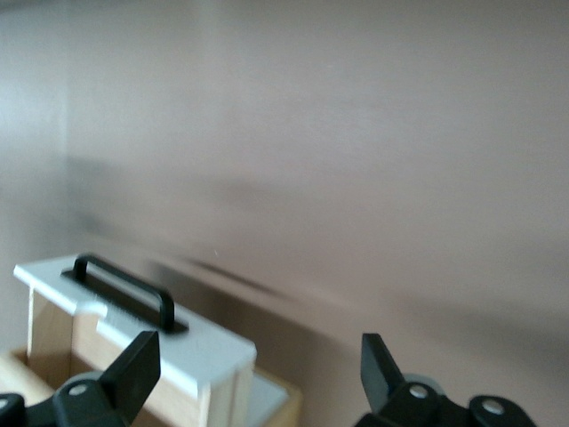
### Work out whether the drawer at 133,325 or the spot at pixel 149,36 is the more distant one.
spot at pixel 149,36

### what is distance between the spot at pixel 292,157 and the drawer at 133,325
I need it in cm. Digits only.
24.7

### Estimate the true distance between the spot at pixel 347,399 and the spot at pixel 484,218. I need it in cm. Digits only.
26.2

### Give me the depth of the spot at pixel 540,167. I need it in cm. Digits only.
28.7

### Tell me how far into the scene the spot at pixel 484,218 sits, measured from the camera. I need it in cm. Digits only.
31.3

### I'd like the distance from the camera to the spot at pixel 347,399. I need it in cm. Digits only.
41.0

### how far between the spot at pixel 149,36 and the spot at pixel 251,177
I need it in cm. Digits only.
28.1

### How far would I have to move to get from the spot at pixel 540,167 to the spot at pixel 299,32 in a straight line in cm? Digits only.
28.0

